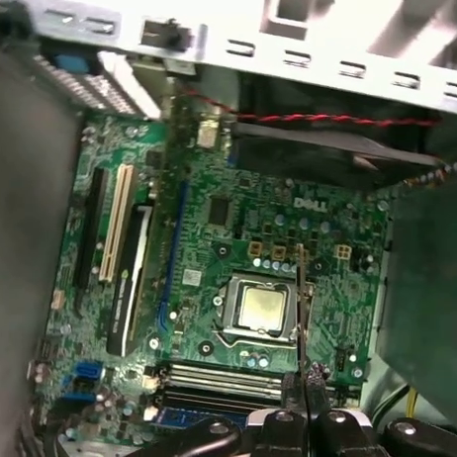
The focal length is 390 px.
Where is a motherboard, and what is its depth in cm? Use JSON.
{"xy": [173, 313], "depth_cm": 28.8}
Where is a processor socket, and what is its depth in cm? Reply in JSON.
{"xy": [261, 303], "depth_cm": 29.7}
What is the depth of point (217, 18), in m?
0.32
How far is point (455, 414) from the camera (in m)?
0.19
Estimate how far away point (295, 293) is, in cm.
30.0
